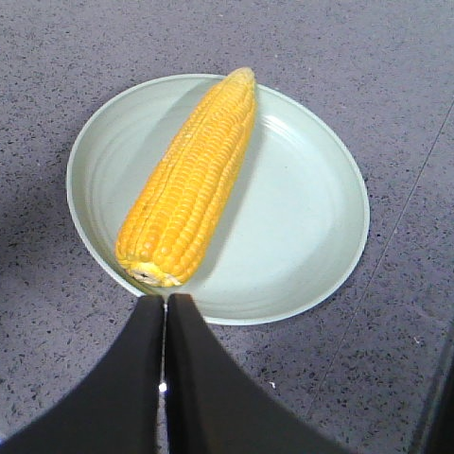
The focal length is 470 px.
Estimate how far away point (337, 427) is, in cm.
25.8
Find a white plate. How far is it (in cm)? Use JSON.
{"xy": [290, 236], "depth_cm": 31.1}
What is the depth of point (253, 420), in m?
0.069
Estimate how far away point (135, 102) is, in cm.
34.5
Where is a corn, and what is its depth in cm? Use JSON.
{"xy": [165, 232], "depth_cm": 26.0}
